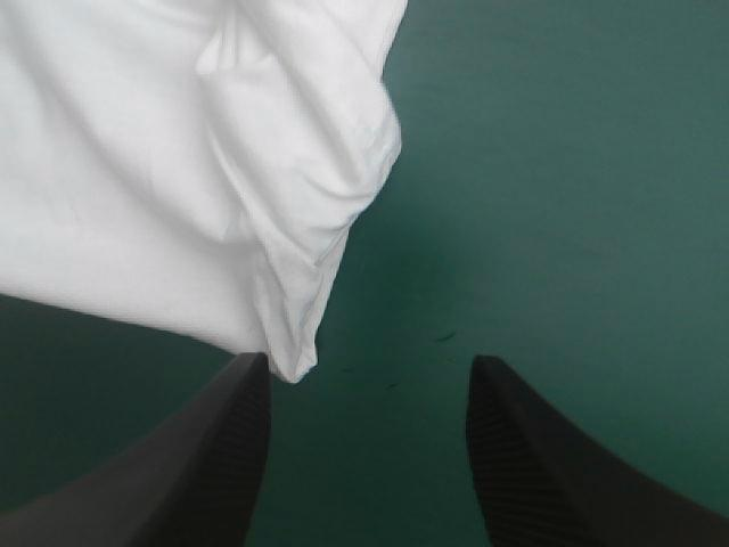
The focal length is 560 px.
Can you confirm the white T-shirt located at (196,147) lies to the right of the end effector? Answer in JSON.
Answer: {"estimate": false}
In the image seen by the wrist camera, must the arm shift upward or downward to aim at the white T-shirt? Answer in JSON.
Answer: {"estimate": "up"}
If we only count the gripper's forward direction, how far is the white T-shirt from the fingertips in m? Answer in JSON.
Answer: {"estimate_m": 0.114}
